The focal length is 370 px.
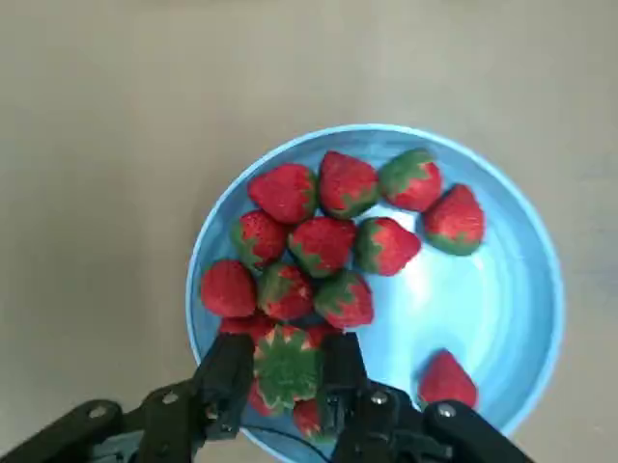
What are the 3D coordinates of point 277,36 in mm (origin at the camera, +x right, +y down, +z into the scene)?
(-20, -114, 211)

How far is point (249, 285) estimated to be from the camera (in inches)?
7.92

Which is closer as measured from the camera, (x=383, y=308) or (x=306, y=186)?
(x=306, y=186)

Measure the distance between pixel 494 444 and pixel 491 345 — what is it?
0.15 meters

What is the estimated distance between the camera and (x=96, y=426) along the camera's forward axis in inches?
3.46

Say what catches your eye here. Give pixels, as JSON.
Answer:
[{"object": "strawberry", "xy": [286, 364]}]

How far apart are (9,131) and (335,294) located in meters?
0.23

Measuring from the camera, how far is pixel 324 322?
0.21 metres

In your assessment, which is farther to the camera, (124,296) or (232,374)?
(124,296)

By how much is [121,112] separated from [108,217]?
0.216 ft

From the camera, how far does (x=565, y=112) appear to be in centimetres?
20.0

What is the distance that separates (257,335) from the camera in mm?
201

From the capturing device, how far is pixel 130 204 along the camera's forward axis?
0.764ft

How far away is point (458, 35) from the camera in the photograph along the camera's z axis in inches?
7.91

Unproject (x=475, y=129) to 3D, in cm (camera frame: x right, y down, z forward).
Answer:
(9.1, -5.9, 20.6)

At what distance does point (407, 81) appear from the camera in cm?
20.7

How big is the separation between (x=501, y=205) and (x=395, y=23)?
115 millimetres

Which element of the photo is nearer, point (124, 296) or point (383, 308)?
point (383, 308)
